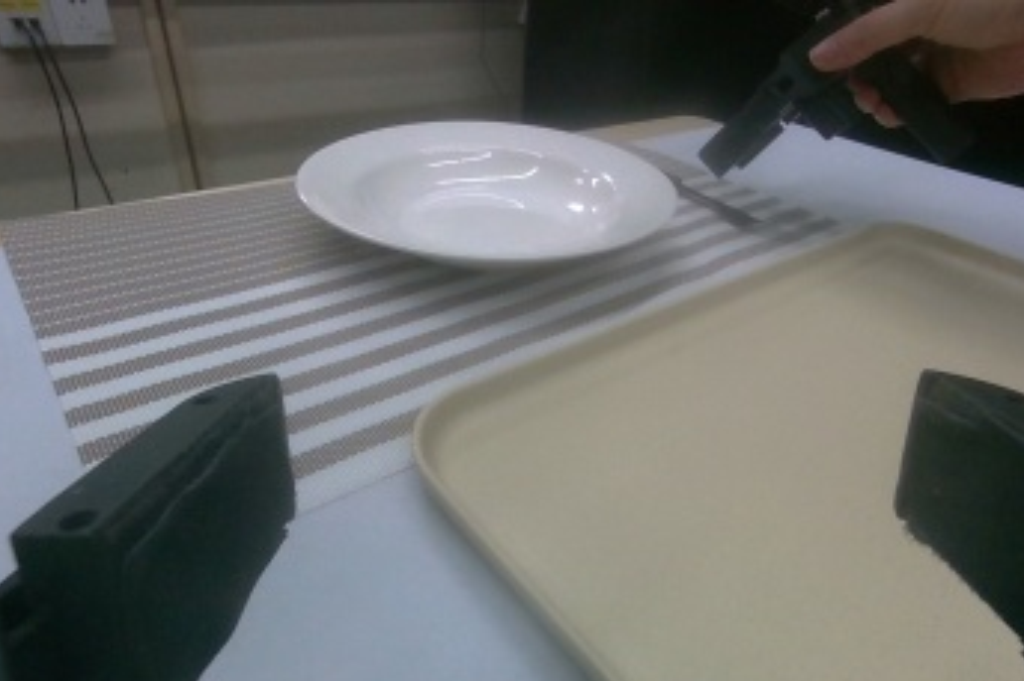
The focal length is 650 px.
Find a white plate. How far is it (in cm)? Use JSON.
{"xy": [486, 194], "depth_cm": 42.1}
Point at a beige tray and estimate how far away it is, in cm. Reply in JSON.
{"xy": [659, 468], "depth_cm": 23.1}
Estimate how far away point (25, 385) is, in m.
0.247
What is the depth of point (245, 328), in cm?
28.8
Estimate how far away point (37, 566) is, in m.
0.056
